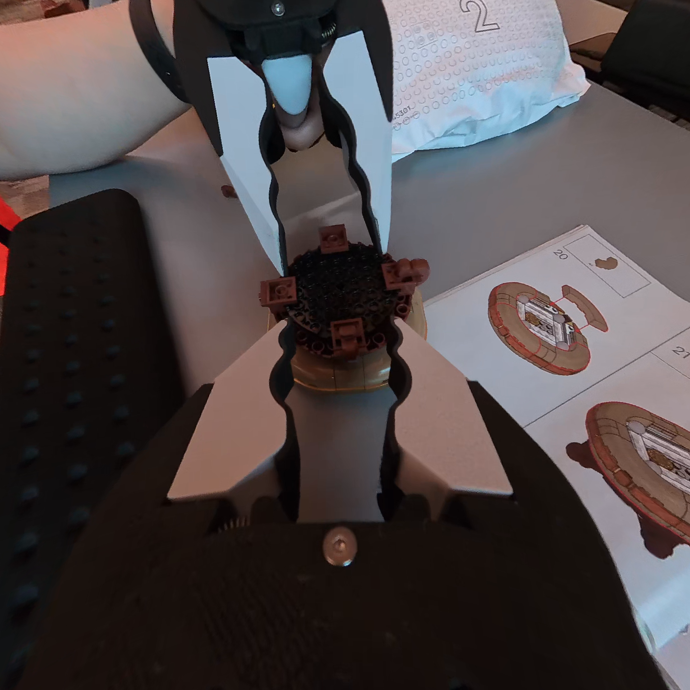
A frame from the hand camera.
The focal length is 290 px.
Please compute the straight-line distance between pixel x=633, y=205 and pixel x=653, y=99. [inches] 7.2 inches.
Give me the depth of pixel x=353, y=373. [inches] 6.2 inches.
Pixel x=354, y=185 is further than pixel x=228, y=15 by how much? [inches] 5.3 inches.
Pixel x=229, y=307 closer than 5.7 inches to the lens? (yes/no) No.
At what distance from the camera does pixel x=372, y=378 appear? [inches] 6.2 inches.
